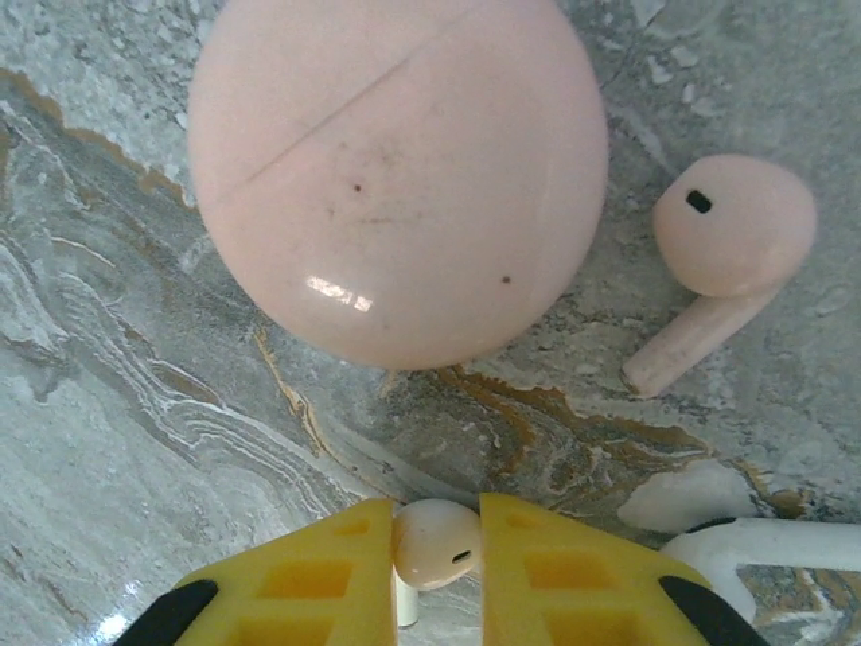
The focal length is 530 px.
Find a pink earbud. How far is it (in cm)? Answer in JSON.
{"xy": [736, 218], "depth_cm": 5.6}
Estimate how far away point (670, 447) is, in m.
0.079
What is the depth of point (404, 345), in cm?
6.3
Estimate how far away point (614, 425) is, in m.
0.081
